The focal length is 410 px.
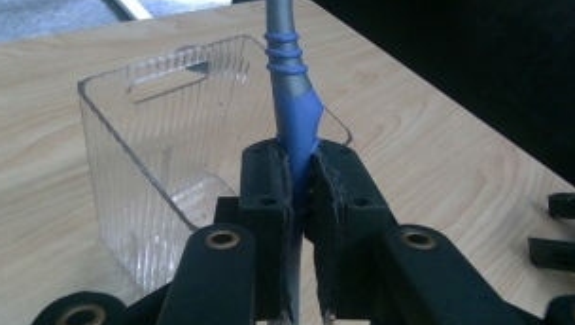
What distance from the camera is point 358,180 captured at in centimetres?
9.0

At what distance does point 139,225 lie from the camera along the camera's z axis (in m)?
0.192

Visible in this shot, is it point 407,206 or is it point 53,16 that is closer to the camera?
point 407,206

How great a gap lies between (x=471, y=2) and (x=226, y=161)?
1151 millimetres

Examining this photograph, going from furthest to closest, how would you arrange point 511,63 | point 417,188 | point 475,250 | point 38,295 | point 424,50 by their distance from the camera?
point 424,50 > point 511,63 > point 417,188 > point 475,250 > point 38,295

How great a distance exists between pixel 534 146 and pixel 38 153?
1289 millimetres

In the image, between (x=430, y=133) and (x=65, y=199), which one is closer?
(x=65, y=199)

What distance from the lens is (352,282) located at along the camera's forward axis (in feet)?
0.270

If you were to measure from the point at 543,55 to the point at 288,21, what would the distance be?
126.6cm

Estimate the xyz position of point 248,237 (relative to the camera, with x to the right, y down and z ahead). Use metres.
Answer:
(-0.007, 0.013, 0.074)

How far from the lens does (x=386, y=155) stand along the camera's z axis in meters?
0.401

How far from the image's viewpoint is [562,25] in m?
1.089

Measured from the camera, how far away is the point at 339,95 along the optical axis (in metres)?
0.449

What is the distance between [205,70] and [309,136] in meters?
0.152

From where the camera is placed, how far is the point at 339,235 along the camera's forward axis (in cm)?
8.0

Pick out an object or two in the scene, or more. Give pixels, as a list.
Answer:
- clear ribbed plastic bin [169, 136]

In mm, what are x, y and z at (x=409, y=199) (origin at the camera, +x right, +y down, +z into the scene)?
(106, 32, 368)

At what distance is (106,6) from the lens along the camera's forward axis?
151.8 cm
